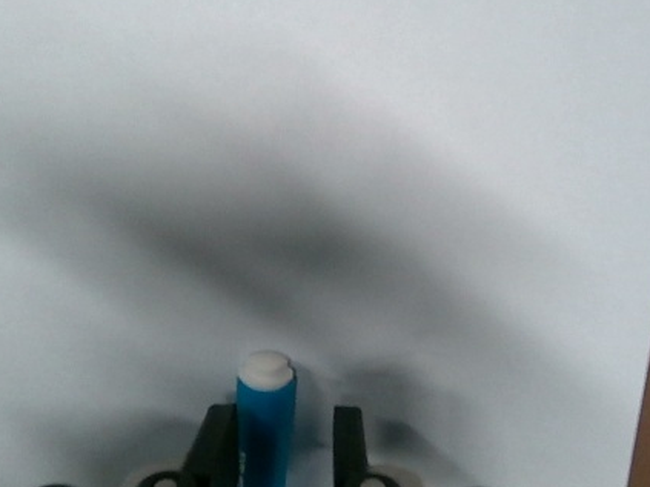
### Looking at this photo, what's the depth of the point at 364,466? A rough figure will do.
13 cm.

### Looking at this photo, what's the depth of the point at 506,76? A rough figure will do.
16 cm.

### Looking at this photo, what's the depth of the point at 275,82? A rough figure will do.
16 cm.

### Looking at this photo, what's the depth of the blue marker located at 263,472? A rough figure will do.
16 cm.

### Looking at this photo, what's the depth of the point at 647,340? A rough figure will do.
18 cm.

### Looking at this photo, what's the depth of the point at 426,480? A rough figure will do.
18 cm.

